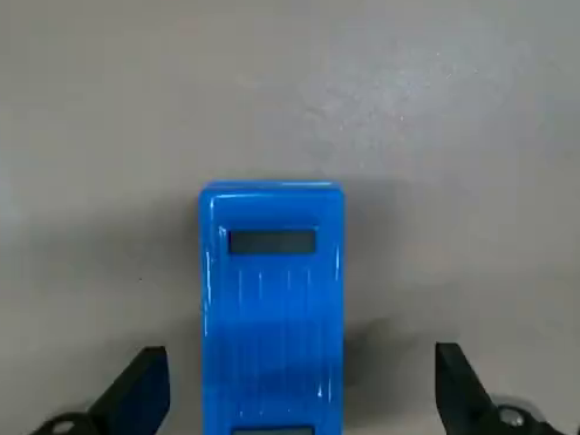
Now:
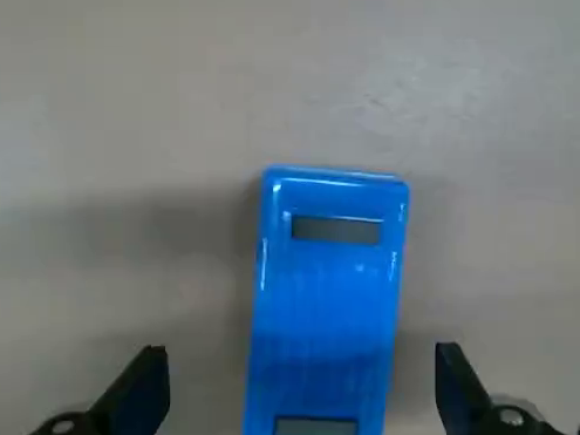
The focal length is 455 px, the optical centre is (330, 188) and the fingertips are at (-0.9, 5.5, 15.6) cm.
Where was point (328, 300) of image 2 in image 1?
[272, 310]
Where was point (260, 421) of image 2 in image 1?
[218, 433]
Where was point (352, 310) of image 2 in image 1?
[296, 318]
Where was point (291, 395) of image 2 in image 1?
[245, 406]
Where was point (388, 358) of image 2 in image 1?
[337, 363]
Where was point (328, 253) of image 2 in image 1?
[267, 265]
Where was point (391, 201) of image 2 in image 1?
[325, 207]
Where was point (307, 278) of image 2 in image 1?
[249, 291]
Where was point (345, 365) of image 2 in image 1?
[294, 373]
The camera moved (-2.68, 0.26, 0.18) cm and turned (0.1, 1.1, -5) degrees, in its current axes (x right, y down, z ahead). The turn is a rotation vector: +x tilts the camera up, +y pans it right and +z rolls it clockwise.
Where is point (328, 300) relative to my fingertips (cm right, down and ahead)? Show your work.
In image 1: (272, 310)
Lens distortion: small
Without the rotation = (272, 310) rotated by (-0.1, -1.1, 5) degrees = (253, 305)
Disparity in x = 253 − 328 = -75 px
Pixels from centre = 253 − 330 = -77 px
Depth = (focal length × move right − pixels from centre × move ahead) / disparity = (455 × (-2.68) − (-77) × 0.18) / (-75) = (-1219.4 − (-13.86)) / (-75) = -1205.54 / (-75) = 16.1 cm
Right of the camera = (x − centre x) × depth / focal length = (328 − 330) × 16.1 / 455 = -0.1 cm
Down from the camera = (y − centre y) × depth / focal length = (300 − 188) × 16.1 / 455 = 4.0 cm
Offset = (right, down, depth) − fingertips = (-0.1, 4.0, 16.1) − (-0.9, 5.5, 15.6) = (0.8, -1.5, 0.5) cm
Is that point where the fingertips would close? maybe
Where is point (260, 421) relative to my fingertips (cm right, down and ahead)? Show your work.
In image 1: (218, 433)
Lens distortion: small
Without the rotation = (218, 433) rotated by (-0.1, -1.1, 5) degrees = (187, 424)
Disparity in x = 187 − 260 = -73 px
Pixels from centre = 187 − 330 = -143 px
Depth = (focal length × move right − pixels from centre × move ahead) / disparity = (455 × (-2.68) − (-143) × 0.18) / (-73) = (-1219.4 − (-25.74)) / (-73) = -1193.66 / (-73) = 16.4 cm
Right of the camera = (x − centre x) × depth / focal length = (260 − 330) × 16.4 / 455 = -2.5 cm
Down from the camera = (y − centre y) × depth / focal length = (421 − 188) × 16.4 / 455 = 8.4 cm
Offset = (right, down, depth) − fingertips = (-2.5, 8.4, 16.4) − (-0.9, 5.5, 15.6) = (-1.6, 2.9, 0.8) cm
Is that point where the fingertips would close? no
